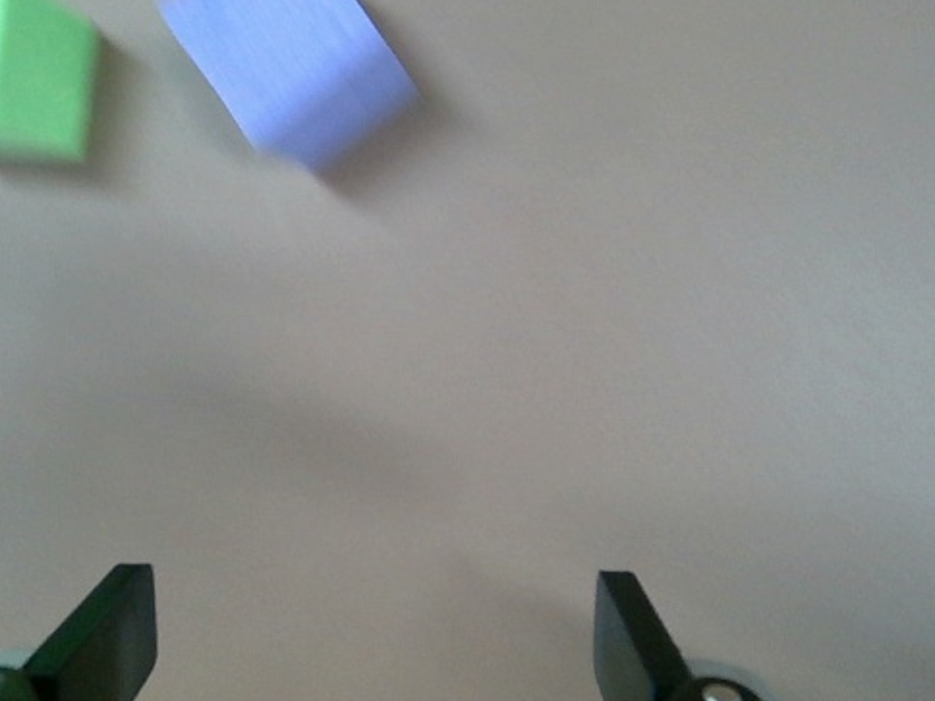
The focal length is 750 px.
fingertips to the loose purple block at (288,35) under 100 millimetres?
no

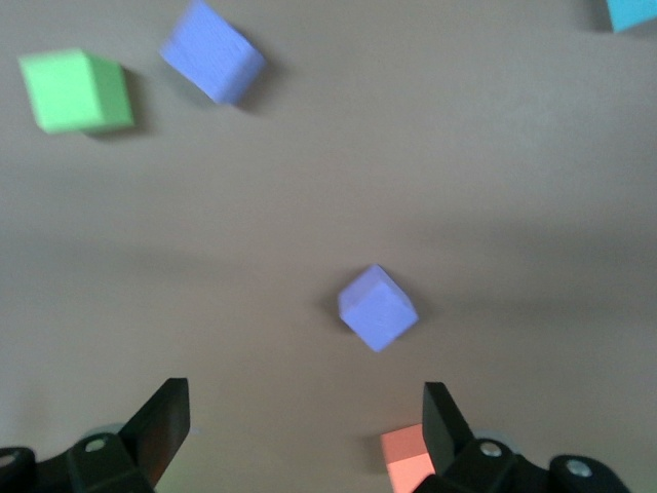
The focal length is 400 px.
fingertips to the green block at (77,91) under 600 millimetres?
yes

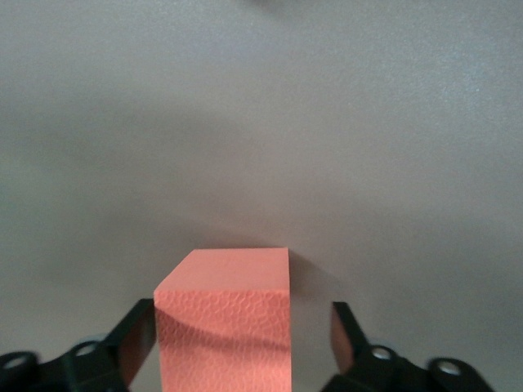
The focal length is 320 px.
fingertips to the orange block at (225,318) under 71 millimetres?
yes

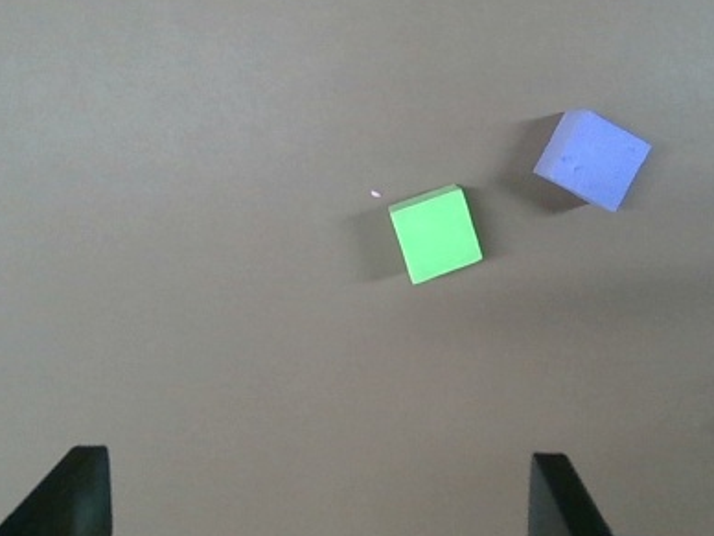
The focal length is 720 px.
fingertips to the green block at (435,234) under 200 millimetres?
no

